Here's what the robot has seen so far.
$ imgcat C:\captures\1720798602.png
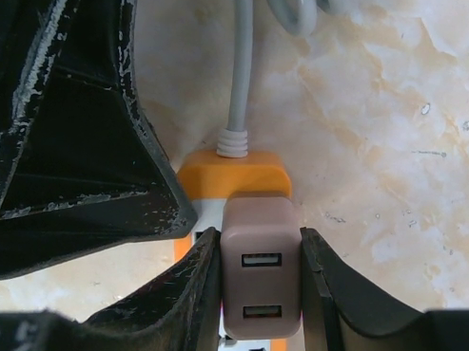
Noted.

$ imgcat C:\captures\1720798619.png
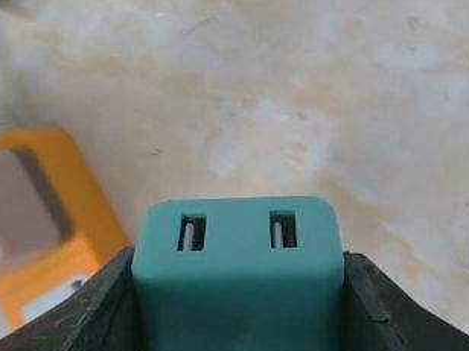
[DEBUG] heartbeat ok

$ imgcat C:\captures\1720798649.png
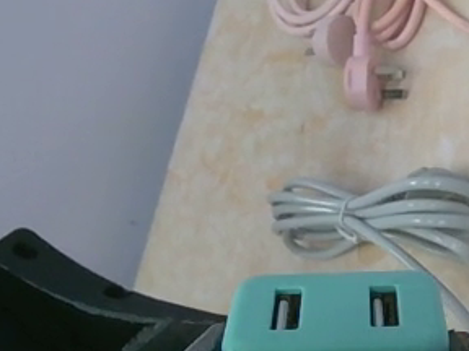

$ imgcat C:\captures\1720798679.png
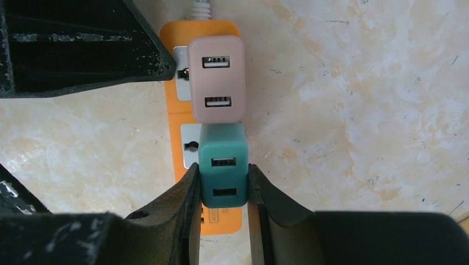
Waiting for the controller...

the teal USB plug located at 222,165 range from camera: 12.2 centimetres
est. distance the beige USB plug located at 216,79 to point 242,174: 4.9 centimetres
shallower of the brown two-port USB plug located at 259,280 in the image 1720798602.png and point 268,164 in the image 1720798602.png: The brown two-port USB plug located at 259,280 in the image 1720798602.png
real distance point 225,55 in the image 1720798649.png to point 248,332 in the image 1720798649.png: 57.9 centimetres
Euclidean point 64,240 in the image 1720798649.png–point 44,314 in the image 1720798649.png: 52.1 centimetres
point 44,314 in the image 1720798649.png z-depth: 22.4 centimetres
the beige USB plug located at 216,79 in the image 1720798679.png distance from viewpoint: 10.6 centimetres
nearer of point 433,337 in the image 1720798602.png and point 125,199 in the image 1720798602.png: Point 433,337 in the image 1720798602.png
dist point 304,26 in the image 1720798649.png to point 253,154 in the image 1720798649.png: 11.5 centimetres
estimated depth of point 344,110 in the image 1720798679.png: 19.6 centimetres
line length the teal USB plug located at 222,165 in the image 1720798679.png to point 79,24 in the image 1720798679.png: 8.8 centimetres
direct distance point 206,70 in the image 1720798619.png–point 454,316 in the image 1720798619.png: 13.8 centimetres
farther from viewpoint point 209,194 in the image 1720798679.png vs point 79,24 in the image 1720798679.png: Point 209,194 in the image 1720798679.png
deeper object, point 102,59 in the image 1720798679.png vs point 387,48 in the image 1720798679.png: Point 387,48 in the image 1720798679.png
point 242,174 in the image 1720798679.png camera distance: 12.3 centimetres
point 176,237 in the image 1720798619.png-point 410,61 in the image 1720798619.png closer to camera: Point 176,237 in the image 1720798619.png
